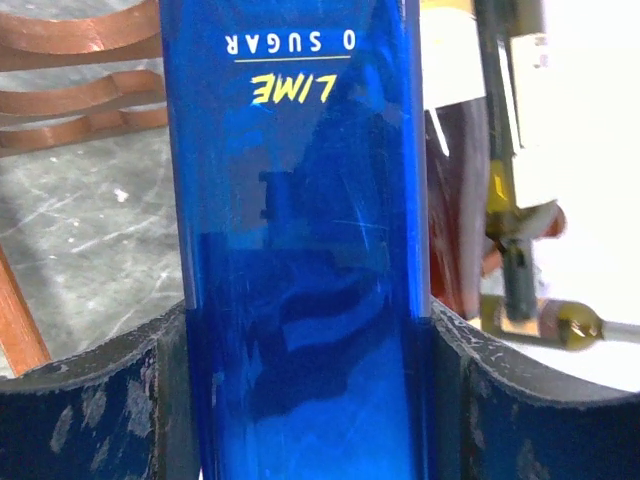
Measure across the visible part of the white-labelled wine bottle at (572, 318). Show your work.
True span ≈ 6.6 cm
Opposite edges: (567, 349), (575, 302)
Span in pixels = √((575 - 567)² + (349 - 302)²) = 48 px
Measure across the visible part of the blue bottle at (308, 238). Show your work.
True span ≈ 6.3 cm
Opposite edges: (181, 243), (426, 234)
Span in pixels = √((426 - 181)² + (243 - 234)²) = 245 px
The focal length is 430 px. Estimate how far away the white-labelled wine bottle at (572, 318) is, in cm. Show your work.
Depth = focal length × true span / span in pixels = 430 × 6.6 / 48 = 59.1 cm
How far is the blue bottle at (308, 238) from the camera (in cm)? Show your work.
Depth = focal length × true span / span in pixels = 430 × 6.3 / 245 = 11.1 cm
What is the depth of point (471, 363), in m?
0.086
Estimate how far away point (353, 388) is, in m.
0.033
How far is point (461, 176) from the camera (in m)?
0.280
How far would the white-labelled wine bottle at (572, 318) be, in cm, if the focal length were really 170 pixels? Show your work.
Depth = focal length × true span / span in pixels = 170 × 6.6 / 48 = 23.4 cm
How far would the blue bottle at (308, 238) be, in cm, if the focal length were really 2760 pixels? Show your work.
Depth = focal length × true span / span in pixels = 2760 × 6.3 / 245 = 71.0 cm
